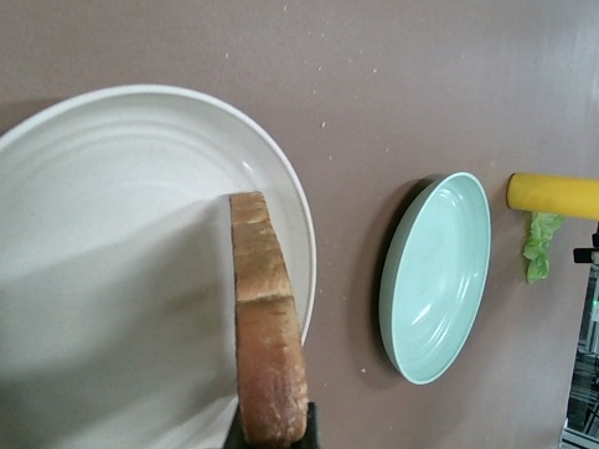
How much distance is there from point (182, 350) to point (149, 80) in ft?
0.434

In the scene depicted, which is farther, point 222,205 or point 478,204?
point 478,204

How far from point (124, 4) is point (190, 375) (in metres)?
0.179

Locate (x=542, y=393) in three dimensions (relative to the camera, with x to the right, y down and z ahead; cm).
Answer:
(51.0, 35.5, 97.9)

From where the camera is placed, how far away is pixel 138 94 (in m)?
0.203

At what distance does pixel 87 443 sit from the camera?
211mm

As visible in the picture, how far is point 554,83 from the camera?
691mm

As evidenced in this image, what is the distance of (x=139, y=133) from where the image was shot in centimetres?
21.2

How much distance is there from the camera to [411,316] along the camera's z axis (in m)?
0.443

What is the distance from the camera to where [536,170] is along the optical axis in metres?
0.692

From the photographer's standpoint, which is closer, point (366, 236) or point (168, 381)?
point (168, 381)

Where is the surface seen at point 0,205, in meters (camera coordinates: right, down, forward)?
(-0.109, -0.007, 0.176)

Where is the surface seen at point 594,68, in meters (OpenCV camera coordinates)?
(0.530, -0.279, 0.863)

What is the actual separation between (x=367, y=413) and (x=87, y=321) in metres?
0.297

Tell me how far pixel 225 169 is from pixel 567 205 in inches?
19.04

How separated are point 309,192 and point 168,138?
11.9 centimetres

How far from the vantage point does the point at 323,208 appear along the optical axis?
0.333m

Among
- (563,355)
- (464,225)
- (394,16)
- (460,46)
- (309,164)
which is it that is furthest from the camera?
(563,355)

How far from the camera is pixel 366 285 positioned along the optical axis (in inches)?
15.35

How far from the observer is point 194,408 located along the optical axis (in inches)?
9.98

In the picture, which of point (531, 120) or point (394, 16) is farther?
point (531, 120)

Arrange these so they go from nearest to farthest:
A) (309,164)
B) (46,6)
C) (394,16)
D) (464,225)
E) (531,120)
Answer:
(46,6) < (309,164) < (394,16) < (464,225) < (531,120)

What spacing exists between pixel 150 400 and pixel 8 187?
0.119 meters
